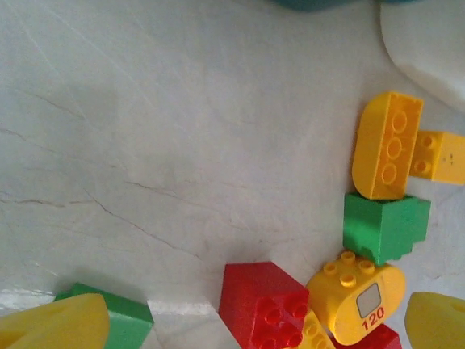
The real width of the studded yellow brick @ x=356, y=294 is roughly 0.055 metres.
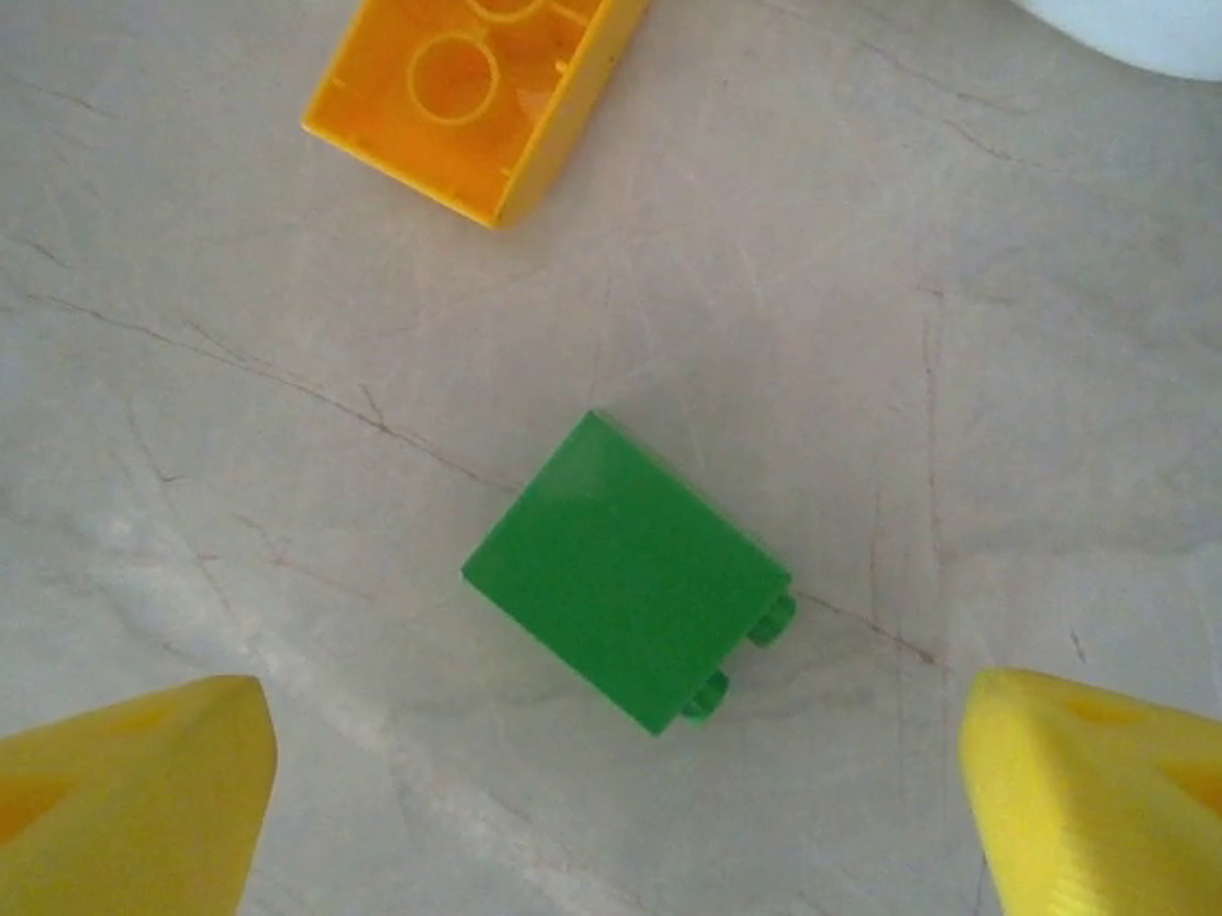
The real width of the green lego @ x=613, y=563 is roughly 0.037 metres.
